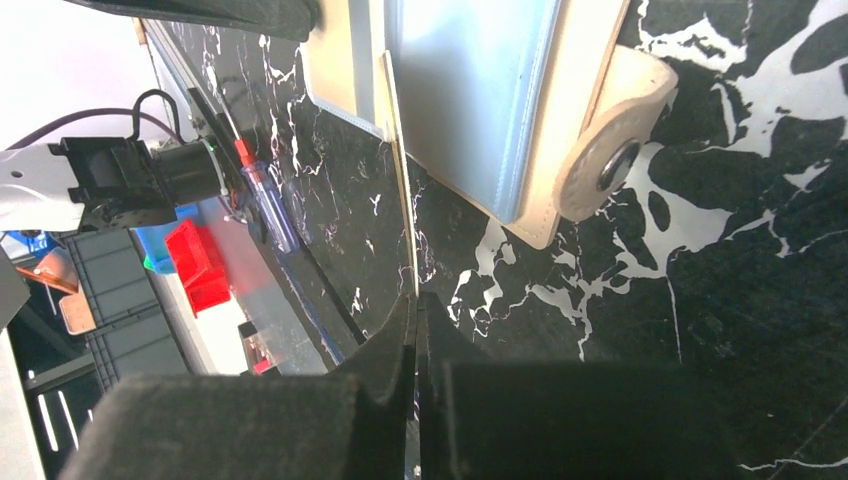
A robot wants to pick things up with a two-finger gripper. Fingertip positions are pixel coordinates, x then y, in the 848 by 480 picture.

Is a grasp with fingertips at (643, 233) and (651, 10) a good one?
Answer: Yes

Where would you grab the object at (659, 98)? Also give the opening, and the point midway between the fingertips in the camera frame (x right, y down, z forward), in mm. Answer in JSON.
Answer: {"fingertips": [[601, 104], [737, 164]], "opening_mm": 27, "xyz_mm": [44, -21, 80]}

